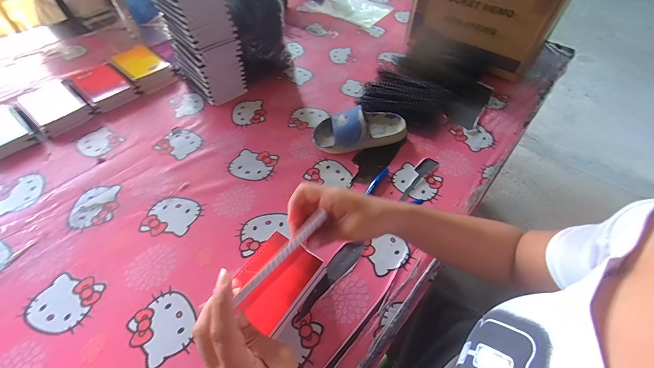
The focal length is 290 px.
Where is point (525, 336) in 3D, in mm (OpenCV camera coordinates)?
(146, 112, 214)

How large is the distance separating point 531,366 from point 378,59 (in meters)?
0.736

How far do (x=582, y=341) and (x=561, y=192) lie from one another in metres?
1.777

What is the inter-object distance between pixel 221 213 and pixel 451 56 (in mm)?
600

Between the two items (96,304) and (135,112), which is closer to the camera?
(96,304)

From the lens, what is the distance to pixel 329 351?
0.350m

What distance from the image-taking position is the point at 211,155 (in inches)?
21.56

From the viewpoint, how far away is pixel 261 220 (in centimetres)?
46.0

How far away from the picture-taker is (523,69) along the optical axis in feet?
2.393

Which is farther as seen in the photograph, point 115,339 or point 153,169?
point 153,169

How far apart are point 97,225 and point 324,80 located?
54.2 cm

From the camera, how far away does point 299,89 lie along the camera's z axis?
0.692 metres

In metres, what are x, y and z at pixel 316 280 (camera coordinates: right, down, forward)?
(-0.014, 0.133, 0.401)

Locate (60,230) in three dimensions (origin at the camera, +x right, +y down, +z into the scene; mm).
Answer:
(-408, 71, 446)

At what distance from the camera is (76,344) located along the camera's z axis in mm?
352

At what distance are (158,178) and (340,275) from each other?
35.8 cm

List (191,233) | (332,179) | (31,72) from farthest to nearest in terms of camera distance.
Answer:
(31,72) → (332,179) → (191,233)

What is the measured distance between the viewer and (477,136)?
57.9 centimetres

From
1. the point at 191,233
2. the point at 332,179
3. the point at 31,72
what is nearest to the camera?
the point at 191,233

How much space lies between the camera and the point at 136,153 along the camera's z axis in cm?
54.6

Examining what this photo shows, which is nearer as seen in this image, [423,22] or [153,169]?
[153,169]

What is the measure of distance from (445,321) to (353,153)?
1.092 feet

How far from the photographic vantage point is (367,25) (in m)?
0.924
